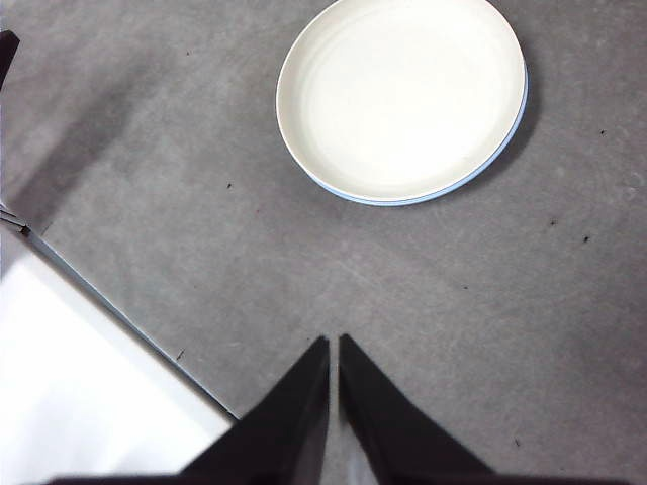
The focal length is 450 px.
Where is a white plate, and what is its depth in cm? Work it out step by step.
Location: (399, 96)
Edges: (275, 103), (525, 103)
Apparent span = 525 - 275 = 250 px
Real span ≈ 20.4 cm
Depth = focal length · real span / apparent span = 450 · 20.4 / 250 = 36.7 cm
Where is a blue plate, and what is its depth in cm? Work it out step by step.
Location: (511, 132)
Edges: (275, 103), (526, 103)
Apparent span = 526 - 275 = 251 px
Real span ≈ 20.5 cm
Depth = focal length · real span / apparent span = 450 · 20.5 / 251 = 36.8 cm
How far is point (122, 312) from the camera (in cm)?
41.7
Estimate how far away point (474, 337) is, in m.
0.32
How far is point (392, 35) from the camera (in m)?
0.42
